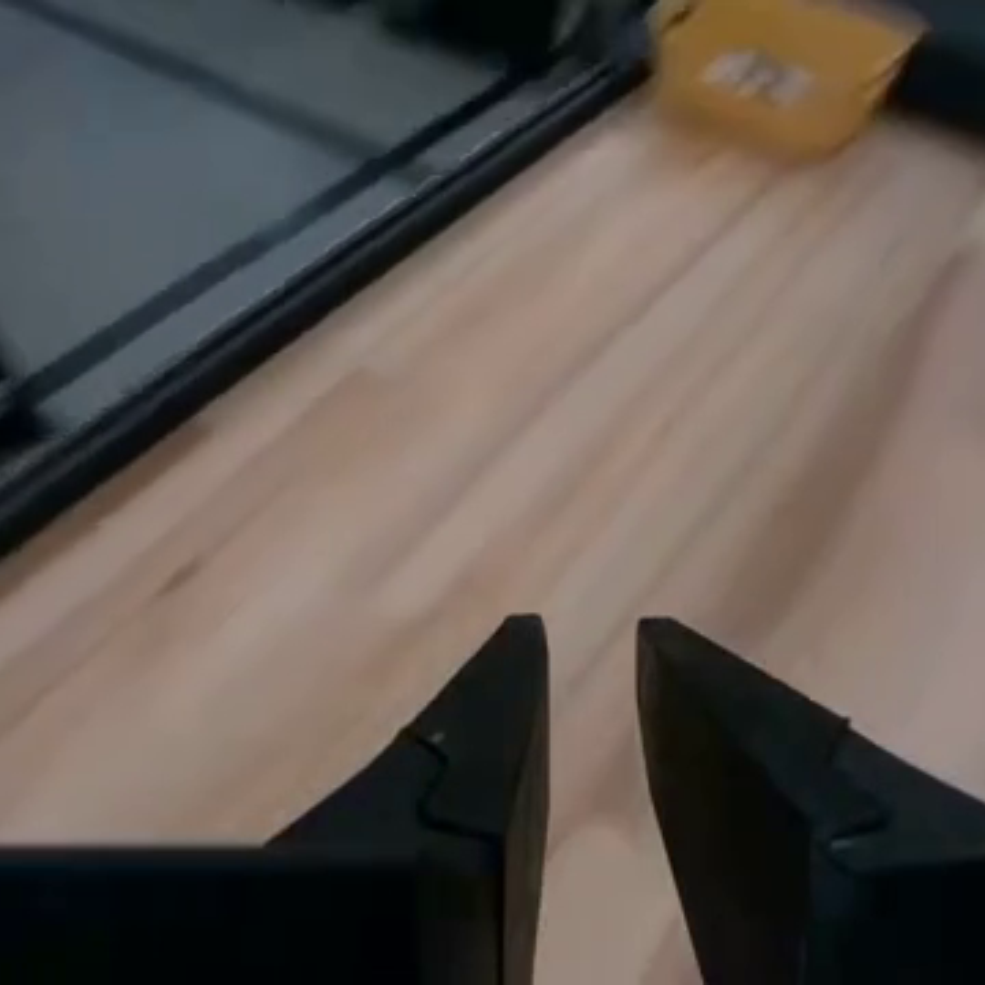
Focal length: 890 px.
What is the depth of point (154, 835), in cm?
29.8
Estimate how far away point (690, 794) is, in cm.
8.5
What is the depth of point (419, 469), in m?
0.402
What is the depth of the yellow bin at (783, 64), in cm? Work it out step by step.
Real span: about 15.4 cm
Edges: (652, 80), (893, 80)
Span in pixels = 893 - 652 = 241 px
Depth = focal length * real span / span in pixels = 890 * 15.4 / 241 = 56.9 cm
